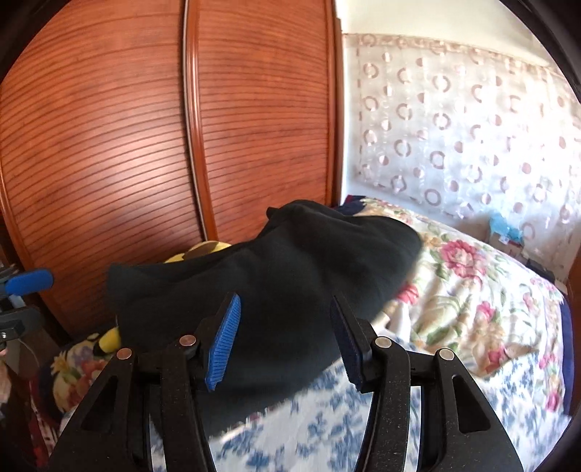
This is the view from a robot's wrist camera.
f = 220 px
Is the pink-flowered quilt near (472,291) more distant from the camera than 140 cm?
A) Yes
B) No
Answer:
B
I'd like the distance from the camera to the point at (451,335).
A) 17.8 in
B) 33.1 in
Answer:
A
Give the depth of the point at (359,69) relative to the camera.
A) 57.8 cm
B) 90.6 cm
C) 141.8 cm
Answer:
C
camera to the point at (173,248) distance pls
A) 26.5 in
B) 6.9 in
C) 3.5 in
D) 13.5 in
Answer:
A
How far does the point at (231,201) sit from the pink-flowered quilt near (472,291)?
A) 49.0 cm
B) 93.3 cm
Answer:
B
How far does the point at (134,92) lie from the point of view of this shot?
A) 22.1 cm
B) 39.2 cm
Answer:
B
